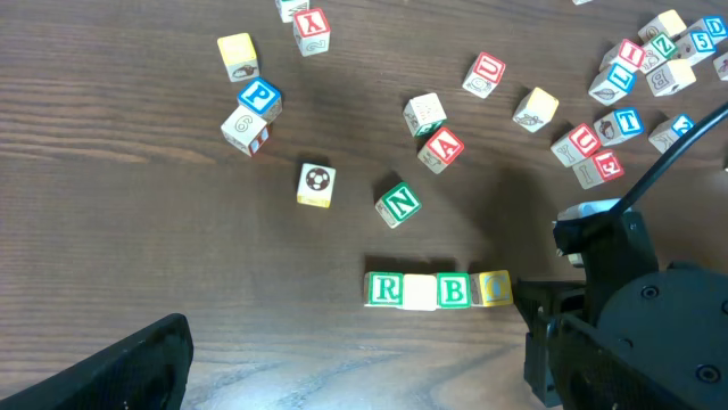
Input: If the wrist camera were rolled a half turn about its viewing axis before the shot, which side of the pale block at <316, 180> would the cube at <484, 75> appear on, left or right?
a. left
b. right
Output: a
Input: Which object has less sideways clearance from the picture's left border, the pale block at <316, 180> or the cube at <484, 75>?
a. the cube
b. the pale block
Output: b
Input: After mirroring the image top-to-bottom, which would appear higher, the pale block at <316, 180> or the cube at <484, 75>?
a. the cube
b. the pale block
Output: b
